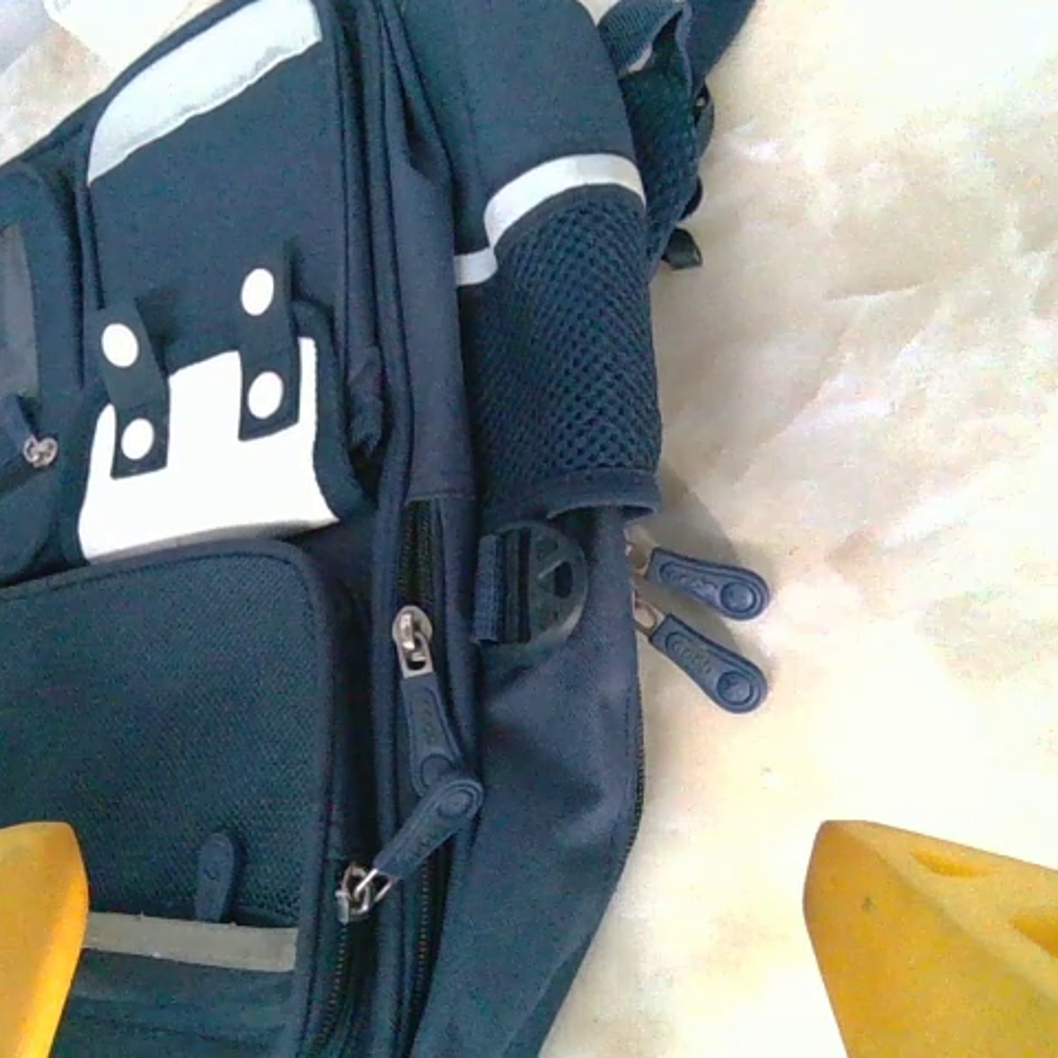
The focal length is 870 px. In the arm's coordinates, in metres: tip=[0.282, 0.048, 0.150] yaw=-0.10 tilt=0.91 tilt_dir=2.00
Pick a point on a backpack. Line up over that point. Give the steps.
Backpack: at (252, 474)
Spot straight below the gripper: (762, 833)
Error right in the image ≈ -0.121 m
Error up in the image ≈ 0.099 m
Image right, in the arm's axes = (cos(yaw), sin(yaw)) = (cos(-0.10), sin(-0.10)) = (0.995, -0.100)
Image up, in the arm's axes = (-sin(yaw), cos(yaw)) = (0.100, 0.995)
Move = error right · image right + error up · image up = -0.121 · (0.995, -0.100) + 0.099 · (0.100, 0.995) = (-0.110, 0.111) m
Goal = tip + move = (0.282, 0.048) + (-0.110, 0.111) = (0.172, 0.159) m
Distance to move = √((-0.110)² + 0.111²) = 0.156 m
Lined up before moving (within 0.02 m)? 0.156 ≥ 0.02, so no
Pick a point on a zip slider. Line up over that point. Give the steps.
Zip slider: at (36, 450)
Spot straight below the gripper: (762, 833)
Error right in the image ≈ -0.228 m
Error up in the image ≈ 0.131 m
Image right, in the arm's axes = (cos(yaw), sin(yaw)) = (cos(-0.10), sin(-0.10)) = (0.995, -0.100)
Image up, in the arm's axes = (-sin(yaw), cos(yaw)) = (0.100, 0.995)
Move = error right · image right + error up · image up = -0.228 · (0.995, -0.100) + 0.131 · (0.100, 0.995) = (-0.214, 0.153) m
Goal = tip + move = (0.282, 0.048) + (-0.214, 0.153) = (0.068, 0.201) m
Distance to move = √((-0.214)² + 0.153²) = 0.263 m
Lined up before moving (within 0.02 m)? 0.263 ≥ 0.02, so no
